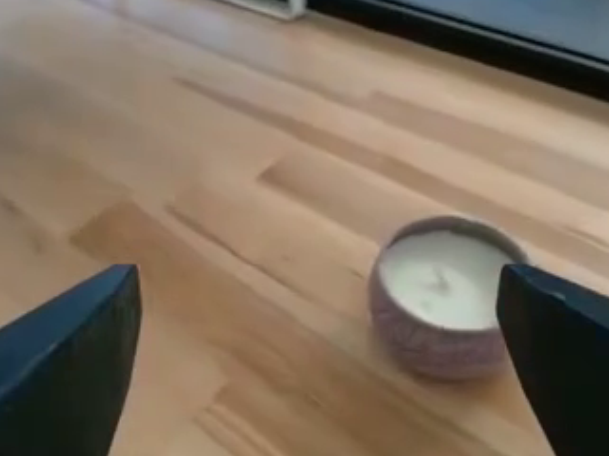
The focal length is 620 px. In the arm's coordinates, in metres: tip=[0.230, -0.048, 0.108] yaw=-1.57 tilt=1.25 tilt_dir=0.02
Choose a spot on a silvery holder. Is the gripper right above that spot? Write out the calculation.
Silvery holder: at (448, 295)
Going straight down, the gripper lands: below the image
Offset right in the image ≈ 0.047 m
Offset up in the image ≈ 0.080 m
Image right, in the arm's axes = (cos(yaw), sin(yaw)) = (cos(-1.57), sin(-1.57)) = (0.001, -1.000)
Image up, in the arm's axes = (-sin(yaw), cos(yaw)) = (1.000, 0.001)
Move = offset right * image right + offset up * image up = 0.047 * (0.001, -1.000) + 0.080 * (1.000, 0.001) = (0.080, -0.047) m
Goal = tip + move = (0.230, -0.048) + (0.080, -0.047) = (0.310, -0.095) m
Length of the move = sqrt(0.080^2 + (-0.047)^2) = 0.093 m
Lined up (within 0.02 m)? 0.093 >= 0.02, so no
